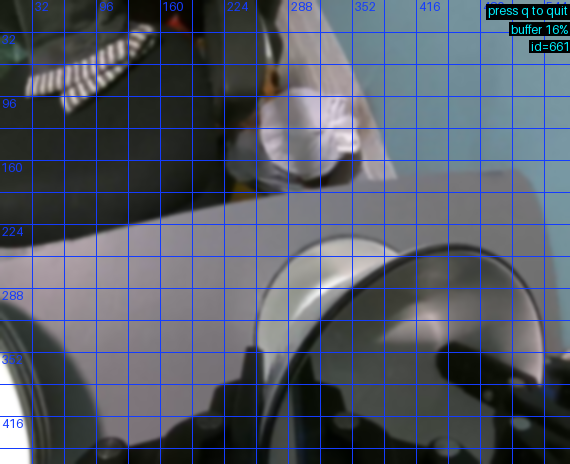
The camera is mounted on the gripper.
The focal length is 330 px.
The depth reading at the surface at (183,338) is 20 centimeters.
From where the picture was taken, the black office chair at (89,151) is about 41 centimeters away.
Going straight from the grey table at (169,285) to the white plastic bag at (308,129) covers 48 centimeters.
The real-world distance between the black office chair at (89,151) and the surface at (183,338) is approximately 37 centimeters.
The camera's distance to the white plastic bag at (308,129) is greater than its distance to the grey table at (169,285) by 41 centimeters.
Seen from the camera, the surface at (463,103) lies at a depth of 38 centimeters.
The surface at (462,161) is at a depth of 41 centimeters.
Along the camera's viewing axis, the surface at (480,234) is 27 centimeters out.
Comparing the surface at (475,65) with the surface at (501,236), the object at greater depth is the surface at (475,65).
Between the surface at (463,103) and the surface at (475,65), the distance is 6 centimeters.
